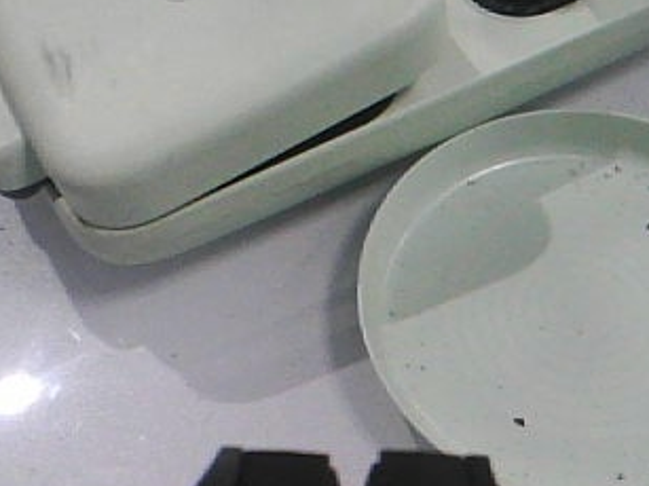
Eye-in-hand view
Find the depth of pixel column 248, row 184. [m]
0.400 m
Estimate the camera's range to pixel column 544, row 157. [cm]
47.1 cm
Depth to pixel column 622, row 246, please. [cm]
44.6 cm
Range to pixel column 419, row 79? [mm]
424 mm
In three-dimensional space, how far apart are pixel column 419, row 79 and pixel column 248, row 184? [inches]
3.3 in
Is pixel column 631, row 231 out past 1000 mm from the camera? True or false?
false
